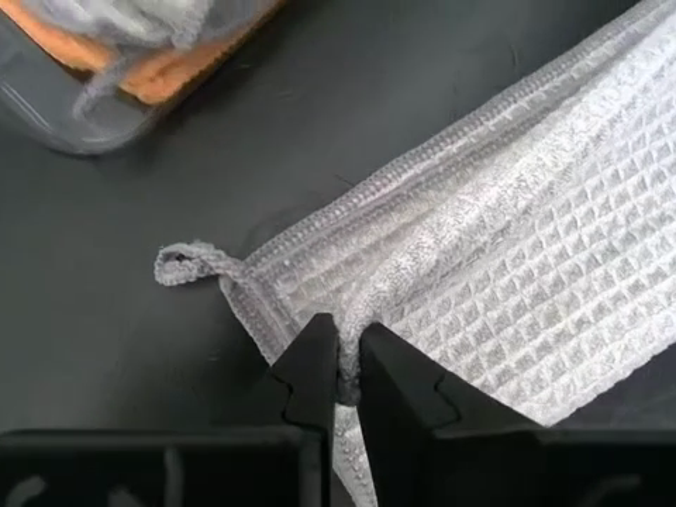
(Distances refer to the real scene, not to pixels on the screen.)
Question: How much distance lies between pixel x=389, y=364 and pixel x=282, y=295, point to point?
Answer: approximately 67 mm

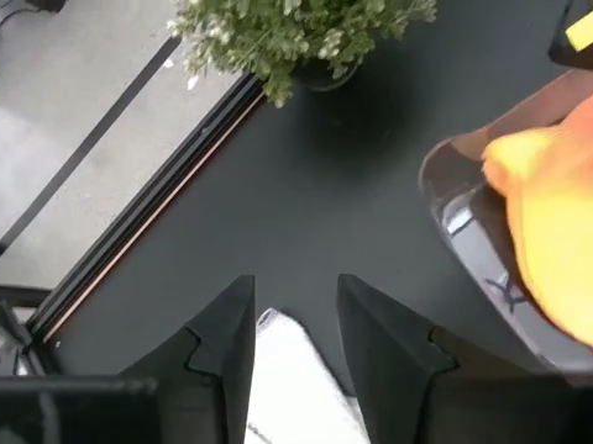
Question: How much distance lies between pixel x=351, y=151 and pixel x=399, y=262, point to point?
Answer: approximately 111 mm

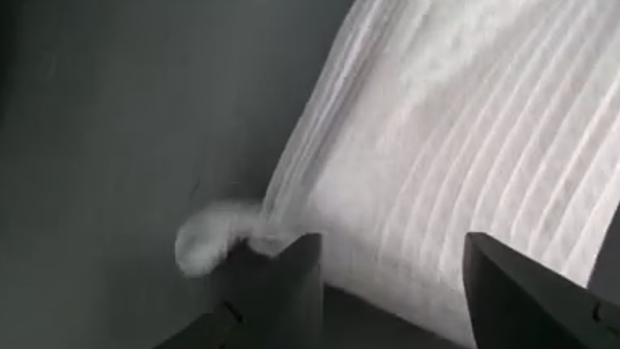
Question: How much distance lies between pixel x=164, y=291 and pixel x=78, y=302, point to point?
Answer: approximately 25 mm

